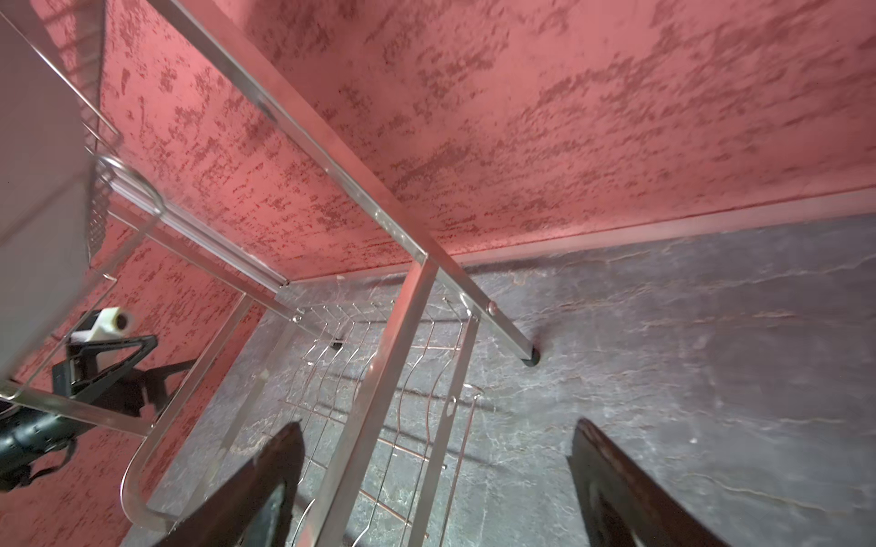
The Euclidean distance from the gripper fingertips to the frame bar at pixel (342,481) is 5.8 cm.
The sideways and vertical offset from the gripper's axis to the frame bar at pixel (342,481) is 3.8 cm to the left and 4.2 cm down.
